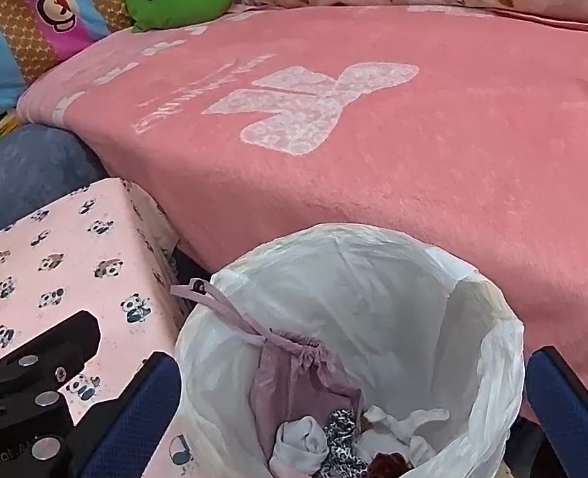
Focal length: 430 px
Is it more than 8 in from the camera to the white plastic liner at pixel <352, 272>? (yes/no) Yes.
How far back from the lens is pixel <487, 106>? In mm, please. 445 mm.
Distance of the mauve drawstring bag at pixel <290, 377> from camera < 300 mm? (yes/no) No.
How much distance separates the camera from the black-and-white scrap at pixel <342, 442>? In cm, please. 38.9 cm.
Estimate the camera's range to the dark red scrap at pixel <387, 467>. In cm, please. 35.8 cm.
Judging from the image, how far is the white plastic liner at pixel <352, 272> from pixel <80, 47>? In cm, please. 111.5 cm.
